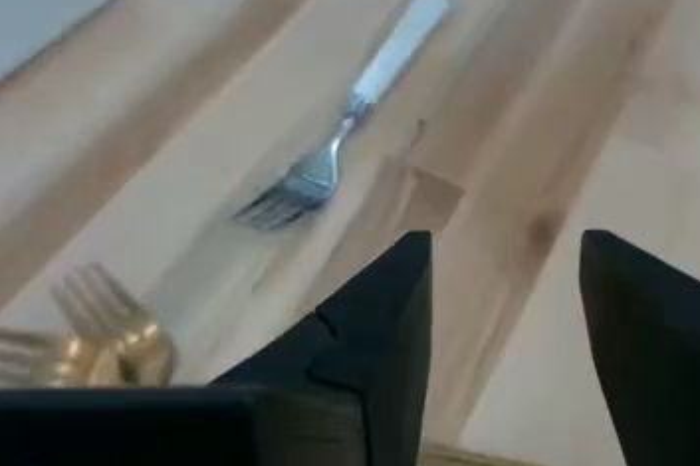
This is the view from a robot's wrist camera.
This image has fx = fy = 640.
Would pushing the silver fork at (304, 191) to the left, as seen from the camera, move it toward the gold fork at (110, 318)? Yes
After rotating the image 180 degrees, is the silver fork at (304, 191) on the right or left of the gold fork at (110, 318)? Left
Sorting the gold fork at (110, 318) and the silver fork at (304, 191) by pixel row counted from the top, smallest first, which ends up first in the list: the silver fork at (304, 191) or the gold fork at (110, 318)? The silver fork
